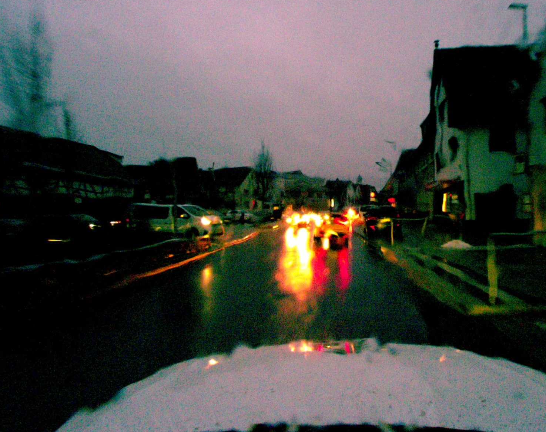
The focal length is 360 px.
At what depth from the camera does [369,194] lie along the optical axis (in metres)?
46.3

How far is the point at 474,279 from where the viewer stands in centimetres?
626

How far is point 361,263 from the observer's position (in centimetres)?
989

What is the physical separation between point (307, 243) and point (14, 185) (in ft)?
111

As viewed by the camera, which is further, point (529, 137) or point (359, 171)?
point (359, 171)

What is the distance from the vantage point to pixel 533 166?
11317 mm

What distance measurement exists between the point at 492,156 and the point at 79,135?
1881 cm

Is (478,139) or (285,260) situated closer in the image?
(285,260)

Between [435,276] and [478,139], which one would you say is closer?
[435,276]

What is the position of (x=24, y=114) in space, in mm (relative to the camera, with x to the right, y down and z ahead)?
(-4995, -2088, 8395)

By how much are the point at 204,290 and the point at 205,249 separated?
864 cm

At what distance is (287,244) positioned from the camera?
16.1m

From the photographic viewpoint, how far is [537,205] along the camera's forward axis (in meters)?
11.3

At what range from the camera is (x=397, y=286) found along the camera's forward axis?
694 centimetres

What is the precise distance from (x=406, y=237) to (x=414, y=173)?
21.8 m

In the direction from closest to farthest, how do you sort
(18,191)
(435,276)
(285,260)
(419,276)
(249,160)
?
(435,276) → (419,276) → (285,260) → (249,160) → (18,191)

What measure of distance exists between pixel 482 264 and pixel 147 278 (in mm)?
8254

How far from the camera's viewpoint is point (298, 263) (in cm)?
1019

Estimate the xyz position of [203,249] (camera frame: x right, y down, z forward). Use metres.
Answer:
(-2.72, 1.35, 15.70)

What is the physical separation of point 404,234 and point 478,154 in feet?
18.3

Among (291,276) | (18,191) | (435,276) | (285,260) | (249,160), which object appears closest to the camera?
(435,276)

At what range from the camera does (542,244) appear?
10921 millimetres

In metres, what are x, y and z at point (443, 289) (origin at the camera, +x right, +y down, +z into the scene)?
(2.95, 1.26, 5.80)
